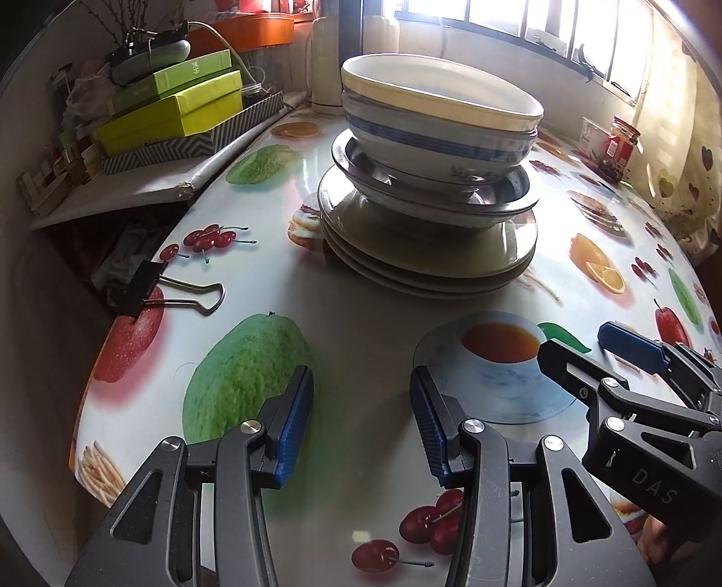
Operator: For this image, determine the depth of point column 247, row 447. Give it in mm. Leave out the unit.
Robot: 68
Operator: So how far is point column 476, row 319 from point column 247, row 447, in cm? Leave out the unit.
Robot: 13.3
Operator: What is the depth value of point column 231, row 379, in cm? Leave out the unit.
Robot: 12.7
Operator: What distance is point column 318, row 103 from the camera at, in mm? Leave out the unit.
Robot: 364
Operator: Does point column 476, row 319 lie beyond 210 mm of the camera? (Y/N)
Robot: N
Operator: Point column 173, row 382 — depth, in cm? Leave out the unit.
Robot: 12.3
